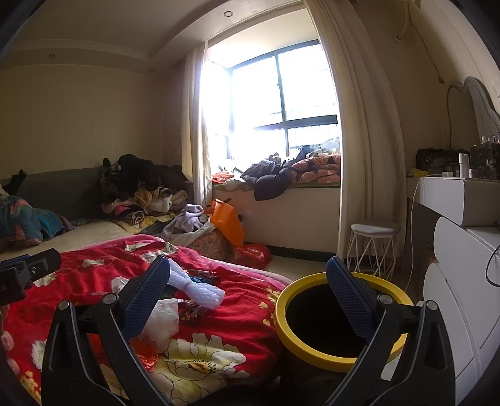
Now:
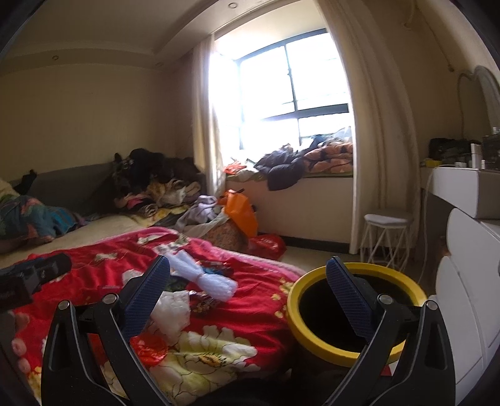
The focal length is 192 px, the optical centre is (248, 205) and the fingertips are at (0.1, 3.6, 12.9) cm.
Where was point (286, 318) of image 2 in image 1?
[273, 325]
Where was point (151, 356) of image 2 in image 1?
[143, 362]
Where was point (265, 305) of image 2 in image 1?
[253, 314]
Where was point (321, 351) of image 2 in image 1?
[310, 357]
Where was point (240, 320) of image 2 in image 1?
[228, 327]
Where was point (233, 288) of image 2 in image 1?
[220, 296]
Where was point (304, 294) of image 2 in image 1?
[291, 302]
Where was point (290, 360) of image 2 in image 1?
[278, 367]
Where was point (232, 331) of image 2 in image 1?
[221, 338]
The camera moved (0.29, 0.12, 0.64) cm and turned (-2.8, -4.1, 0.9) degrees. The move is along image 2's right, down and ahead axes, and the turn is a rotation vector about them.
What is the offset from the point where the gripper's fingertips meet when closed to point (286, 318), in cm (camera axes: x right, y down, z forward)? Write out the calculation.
Same point in image 1: (273, 325)
Lens distortion: too large to triangulate
Depth ≈ 29.8 cm
Right of the camera ≈ 6.7 cm
Down from the camera ≈ 20.3 cm
Offset = (right, down, depth) − fingertips = (6.7, 20.3, 29.8) − (0.1, 3.6, 12.9) = (6.6, 16.7, 16.9) cm
Between the fingers? no
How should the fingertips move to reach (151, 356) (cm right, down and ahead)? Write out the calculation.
Same point in image 1: (143, 362)
Lens distortion: too large to triangulate
Depth ≈ 18.1 cm
Right of the camera ≈ -13.8 cm
Down from the camera ≈ 21.6 cm
Offset = (right, down, depth) − fingertips = (-13.8, 21.6, 18.1) − (0.1, 3.6, 12.9) = (-13.9, 18.0, 5.2) cm
Between the fingers? no
